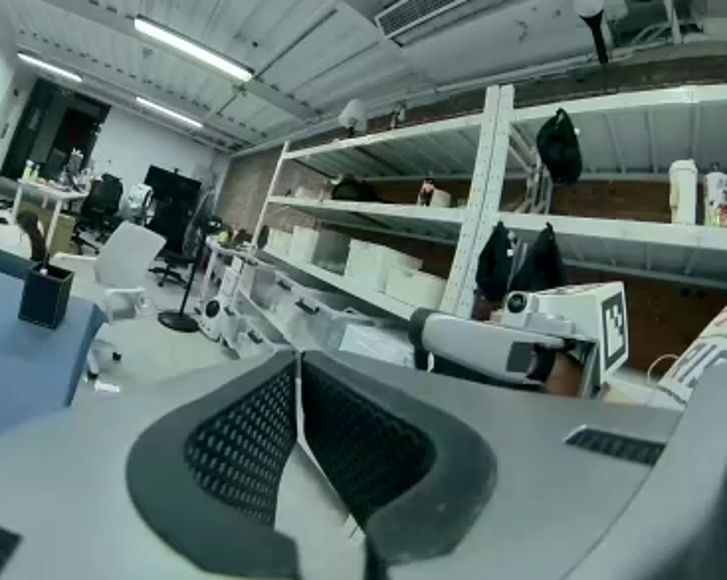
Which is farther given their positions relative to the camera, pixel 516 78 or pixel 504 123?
pixel 516 78

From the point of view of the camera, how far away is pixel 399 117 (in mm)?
1717

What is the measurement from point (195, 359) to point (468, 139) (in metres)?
2.344

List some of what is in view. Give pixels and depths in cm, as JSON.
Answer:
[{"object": "pen holder", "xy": [48, 295], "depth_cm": 41.9}]

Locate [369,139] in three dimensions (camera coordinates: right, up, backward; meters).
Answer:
(0.064, 0.888, -1.654)

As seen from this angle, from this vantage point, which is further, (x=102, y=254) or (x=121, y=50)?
(x=121, y=50)

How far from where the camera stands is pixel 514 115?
102.3cm

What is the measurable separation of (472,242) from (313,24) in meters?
2.182

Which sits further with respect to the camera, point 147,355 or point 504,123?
point 147,355

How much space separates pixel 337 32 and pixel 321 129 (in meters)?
1.536

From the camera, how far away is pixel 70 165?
265.0cm

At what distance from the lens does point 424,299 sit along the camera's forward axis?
4.070 ft

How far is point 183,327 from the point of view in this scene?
8.094 ft

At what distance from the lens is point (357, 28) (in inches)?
69.62

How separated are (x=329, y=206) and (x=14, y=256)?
1.597 metres

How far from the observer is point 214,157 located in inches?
184.77

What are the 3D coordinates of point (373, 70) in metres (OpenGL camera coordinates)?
(0.183, 2.006, -2.322)

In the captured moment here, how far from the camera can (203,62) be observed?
228.3cm
